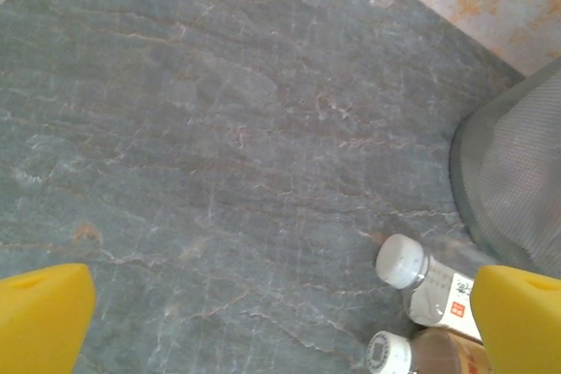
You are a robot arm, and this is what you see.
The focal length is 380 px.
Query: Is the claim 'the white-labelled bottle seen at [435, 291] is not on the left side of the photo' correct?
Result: yes
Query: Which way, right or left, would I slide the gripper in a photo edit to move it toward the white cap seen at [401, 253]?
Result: right
